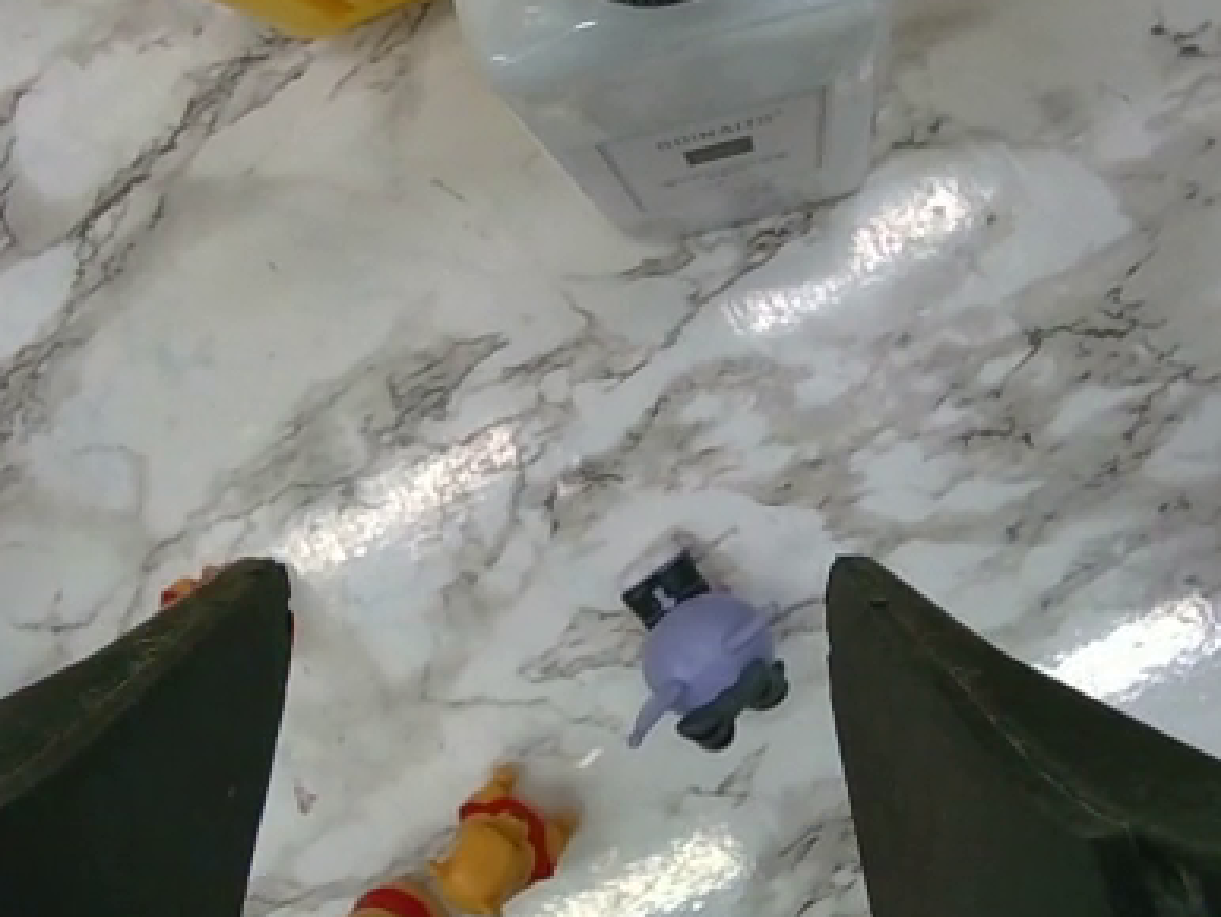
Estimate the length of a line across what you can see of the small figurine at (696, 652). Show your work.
Actual size ≈ 3.5 cm
Edges: (643, 655), (772, 649)
Size in the image = √((772 − 643)² + (655 − 649)²) = 129 px
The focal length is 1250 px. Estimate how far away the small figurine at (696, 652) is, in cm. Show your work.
Depth = focal length × actual size / size in the image = 1250 × 3.5 / 129 = 33.9 cm
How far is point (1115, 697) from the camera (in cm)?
34.4
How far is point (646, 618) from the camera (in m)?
0.353
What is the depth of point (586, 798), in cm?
36.7
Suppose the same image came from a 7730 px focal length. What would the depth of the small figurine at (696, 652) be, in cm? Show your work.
Depth = focal length × actual size / size in the image = 7730 × 3.5 / 129 = 209.7 cm
